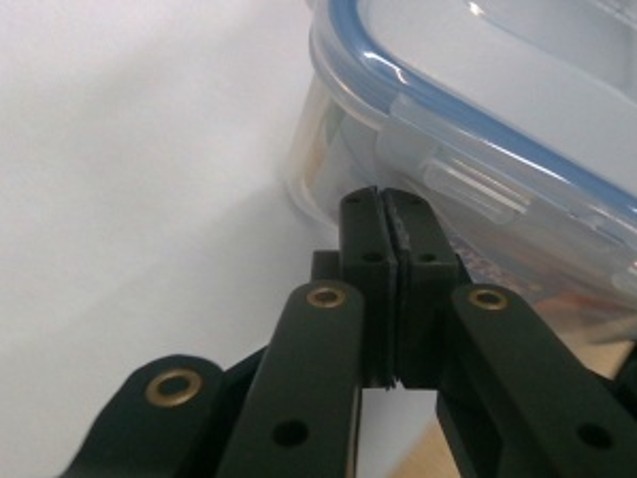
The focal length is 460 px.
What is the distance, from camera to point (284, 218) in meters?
0.136

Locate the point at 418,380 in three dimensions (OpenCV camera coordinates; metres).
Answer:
(0.019, 0.026, 0.085)

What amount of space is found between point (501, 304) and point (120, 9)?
0.473 ft

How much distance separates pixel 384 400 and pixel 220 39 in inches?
4.88

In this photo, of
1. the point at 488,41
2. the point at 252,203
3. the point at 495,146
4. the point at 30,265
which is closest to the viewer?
the point at 495,146

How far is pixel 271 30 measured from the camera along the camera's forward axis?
6.35 inches

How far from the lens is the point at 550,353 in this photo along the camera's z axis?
0.062 metres

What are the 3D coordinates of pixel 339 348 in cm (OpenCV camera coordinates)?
(0.3, 1.6, 6.6)

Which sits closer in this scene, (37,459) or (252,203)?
(37,459)

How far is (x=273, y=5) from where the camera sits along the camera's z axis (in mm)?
166

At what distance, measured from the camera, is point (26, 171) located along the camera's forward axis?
0.123 m

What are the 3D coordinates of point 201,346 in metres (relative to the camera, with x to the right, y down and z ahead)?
(-0.029, 0.027, 0.117)

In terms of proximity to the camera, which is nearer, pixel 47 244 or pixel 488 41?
pixel 47 244

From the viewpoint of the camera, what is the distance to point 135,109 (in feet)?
0.450

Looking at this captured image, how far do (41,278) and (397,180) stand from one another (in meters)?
0.088

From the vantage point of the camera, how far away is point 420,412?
127 mm

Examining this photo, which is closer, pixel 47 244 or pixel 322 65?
pixel 322 65

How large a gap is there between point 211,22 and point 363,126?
0.086m

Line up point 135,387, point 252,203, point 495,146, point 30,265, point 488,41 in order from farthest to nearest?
point 488,41, point 252,203, point 30,265, point 495,146, point 135,387

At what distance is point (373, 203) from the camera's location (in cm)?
10.6

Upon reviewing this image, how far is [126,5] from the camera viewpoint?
0.150 meters

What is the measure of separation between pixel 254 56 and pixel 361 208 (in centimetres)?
8.0

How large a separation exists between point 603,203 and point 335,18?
0.216 feet
